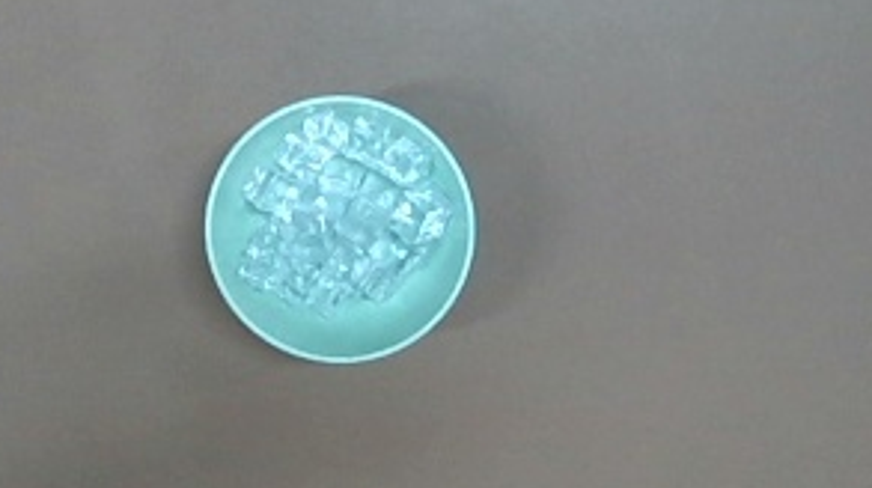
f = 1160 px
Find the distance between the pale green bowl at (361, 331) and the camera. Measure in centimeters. roughly 60.0 centimeters
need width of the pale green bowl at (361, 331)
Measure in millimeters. roughly 135 millimeters
